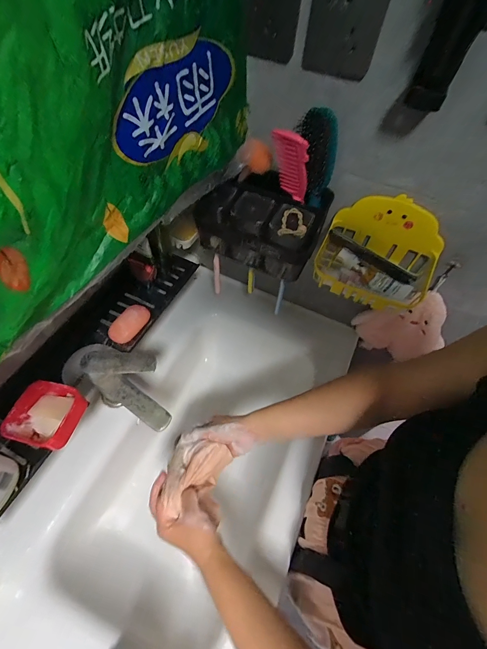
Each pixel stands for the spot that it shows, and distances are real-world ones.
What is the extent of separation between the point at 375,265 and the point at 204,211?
12.48 inches

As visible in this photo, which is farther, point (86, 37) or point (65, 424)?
point (65, 424)

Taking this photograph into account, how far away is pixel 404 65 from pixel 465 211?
0.23 meters

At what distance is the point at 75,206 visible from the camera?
25.4 centimetres

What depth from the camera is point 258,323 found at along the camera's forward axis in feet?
2.59

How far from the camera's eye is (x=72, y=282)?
30.9cm

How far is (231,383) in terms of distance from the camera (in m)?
0.82

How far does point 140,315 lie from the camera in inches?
21.78

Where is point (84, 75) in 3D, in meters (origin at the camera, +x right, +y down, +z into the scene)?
(-0.110, -0.173, 0.208)

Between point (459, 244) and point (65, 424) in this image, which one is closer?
point (65, 424)

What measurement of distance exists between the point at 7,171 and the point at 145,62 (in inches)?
6.92

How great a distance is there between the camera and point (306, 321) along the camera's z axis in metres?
0.78

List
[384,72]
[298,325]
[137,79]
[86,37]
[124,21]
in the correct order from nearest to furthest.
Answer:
[86,37] → [124,21] → [137,79] → [384,72] → [298,325]

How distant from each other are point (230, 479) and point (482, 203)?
0.69m

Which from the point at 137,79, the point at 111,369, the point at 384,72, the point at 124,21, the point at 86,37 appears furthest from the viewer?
the point at 111,369

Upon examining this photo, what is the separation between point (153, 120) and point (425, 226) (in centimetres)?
43.7

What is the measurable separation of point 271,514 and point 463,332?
1.705 ft

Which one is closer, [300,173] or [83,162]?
[83,162]

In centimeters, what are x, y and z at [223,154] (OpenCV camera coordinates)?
(-2.6, -22.7, 39.9)

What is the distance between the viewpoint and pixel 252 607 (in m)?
0.35

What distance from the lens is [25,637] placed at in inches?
18.43

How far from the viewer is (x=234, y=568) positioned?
390 millimetres

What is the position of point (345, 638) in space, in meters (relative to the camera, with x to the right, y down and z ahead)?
(0.129, 0.399, 0.380)
